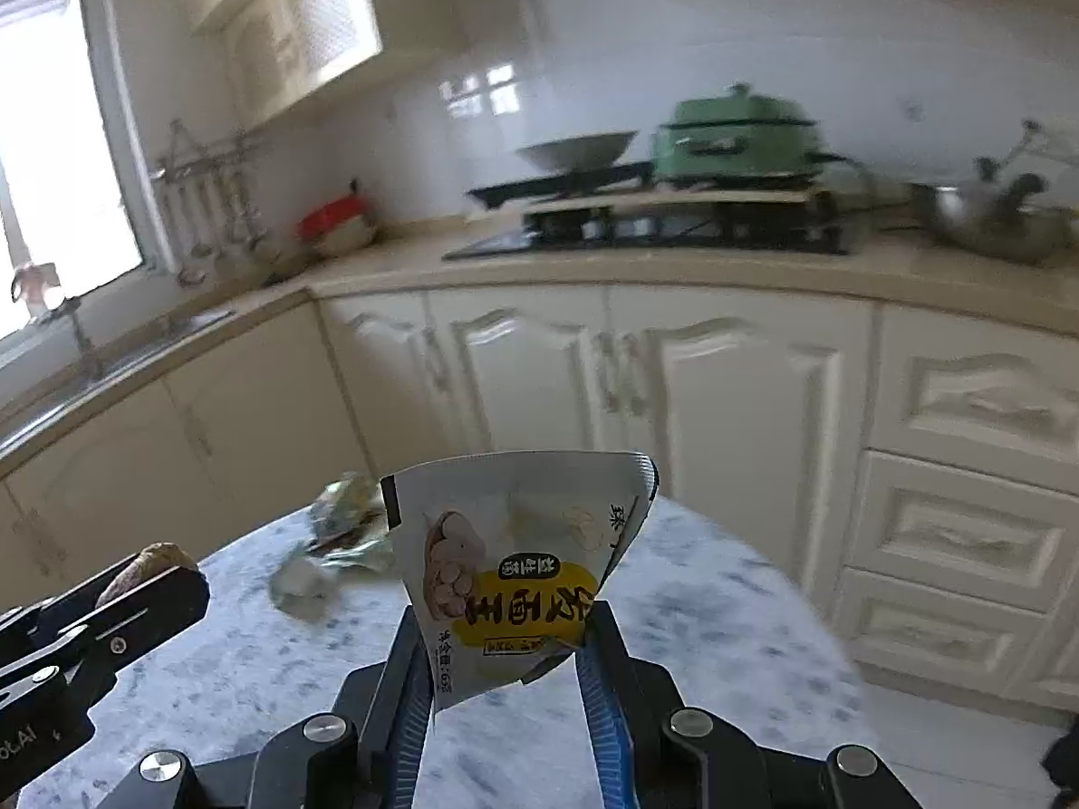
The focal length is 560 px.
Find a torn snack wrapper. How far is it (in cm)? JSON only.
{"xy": [505, 545], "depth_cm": 10.2}
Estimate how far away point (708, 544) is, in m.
0.358
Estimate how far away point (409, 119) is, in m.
1.480
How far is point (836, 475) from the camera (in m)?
0.724
